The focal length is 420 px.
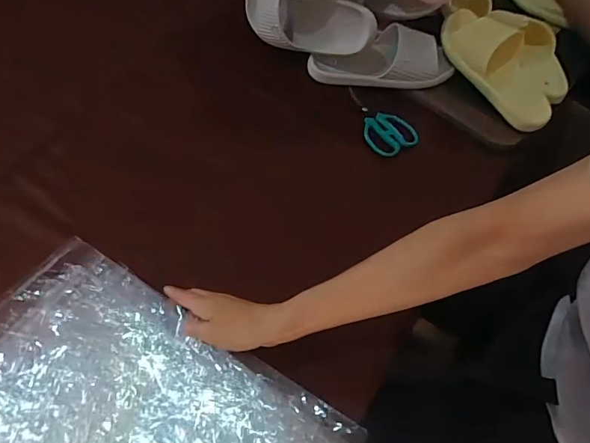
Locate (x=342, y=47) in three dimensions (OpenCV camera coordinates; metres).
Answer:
(0.083, -0.302, 0.740)

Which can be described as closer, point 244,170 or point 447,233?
point 447,233

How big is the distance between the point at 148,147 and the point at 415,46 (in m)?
0.495

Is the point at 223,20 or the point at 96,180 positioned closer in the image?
the point at 96,180

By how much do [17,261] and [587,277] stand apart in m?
0.630

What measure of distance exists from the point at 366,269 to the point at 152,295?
26.8cm

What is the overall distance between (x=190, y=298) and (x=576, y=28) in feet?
3.198

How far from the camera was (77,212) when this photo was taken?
587 millimetres

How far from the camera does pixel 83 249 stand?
542 mm

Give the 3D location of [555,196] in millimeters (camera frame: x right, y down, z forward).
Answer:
(195, -19, 321)

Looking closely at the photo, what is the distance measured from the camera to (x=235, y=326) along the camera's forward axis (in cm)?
42.3

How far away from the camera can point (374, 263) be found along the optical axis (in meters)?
0.409

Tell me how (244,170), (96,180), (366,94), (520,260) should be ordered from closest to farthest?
(520,260), (96,180), (244,170), (366,94)

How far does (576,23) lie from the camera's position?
92.5cm

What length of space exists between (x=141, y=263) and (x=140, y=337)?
0.110 metres

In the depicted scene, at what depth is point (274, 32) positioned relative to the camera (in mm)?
760

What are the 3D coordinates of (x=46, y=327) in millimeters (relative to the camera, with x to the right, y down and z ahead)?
(-284, 121, 476)

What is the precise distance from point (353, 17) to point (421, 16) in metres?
0.170

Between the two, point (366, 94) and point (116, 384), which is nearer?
point (116, 384)

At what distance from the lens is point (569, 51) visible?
879 millimetres

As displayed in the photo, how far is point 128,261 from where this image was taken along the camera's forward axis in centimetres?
55.5

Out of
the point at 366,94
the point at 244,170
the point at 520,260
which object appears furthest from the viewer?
the point at 366,94

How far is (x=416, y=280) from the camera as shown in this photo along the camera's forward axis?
398mm
